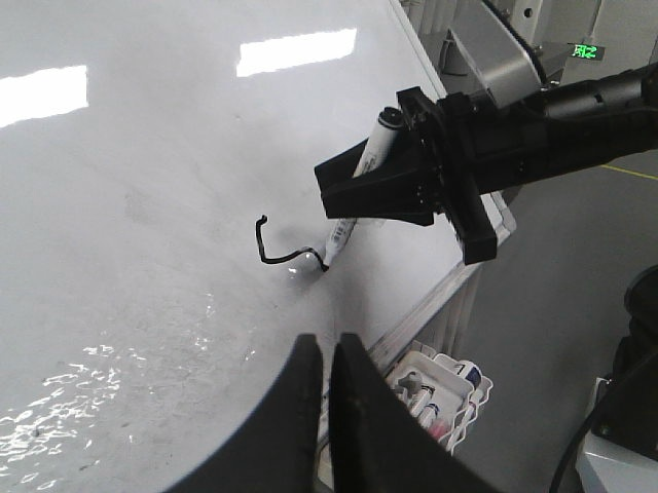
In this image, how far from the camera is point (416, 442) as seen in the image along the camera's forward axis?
0.239 ft

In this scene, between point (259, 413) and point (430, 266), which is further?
point (430, 266)

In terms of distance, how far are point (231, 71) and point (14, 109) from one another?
0.16 metres

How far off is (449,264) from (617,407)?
0.19 metres

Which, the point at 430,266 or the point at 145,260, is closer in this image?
the point at 145,260

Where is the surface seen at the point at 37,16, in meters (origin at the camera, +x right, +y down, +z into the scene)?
(-0.168, -0.120, 0.294)

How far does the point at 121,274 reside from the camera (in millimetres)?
281

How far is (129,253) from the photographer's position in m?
0.29

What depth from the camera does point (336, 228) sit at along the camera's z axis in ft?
1.20

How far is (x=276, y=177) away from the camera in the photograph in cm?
38.9

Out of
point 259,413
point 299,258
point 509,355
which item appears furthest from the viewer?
point 509,355

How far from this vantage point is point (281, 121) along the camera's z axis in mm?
414

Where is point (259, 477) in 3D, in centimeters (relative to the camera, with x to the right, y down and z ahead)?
(-0.9, 3.1, 6.3)

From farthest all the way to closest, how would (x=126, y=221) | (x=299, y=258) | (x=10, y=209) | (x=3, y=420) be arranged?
(x=299, y=258), (x=126, y=221), (x=10, y=209), (x=3, y=420)

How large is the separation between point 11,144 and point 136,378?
0.14m

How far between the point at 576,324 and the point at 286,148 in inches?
77.49

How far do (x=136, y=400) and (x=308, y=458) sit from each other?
22.7 cm

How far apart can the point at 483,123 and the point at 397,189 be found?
64 mm

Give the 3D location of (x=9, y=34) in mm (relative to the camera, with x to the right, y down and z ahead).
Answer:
(-175, -105, 279)

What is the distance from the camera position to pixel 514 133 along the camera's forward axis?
300 mm

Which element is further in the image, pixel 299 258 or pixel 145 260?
pixel 299 258

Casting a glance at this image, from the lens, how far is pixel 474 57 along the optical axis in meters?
0.26

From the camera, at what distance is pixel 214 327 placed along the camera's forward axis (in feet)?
1.02
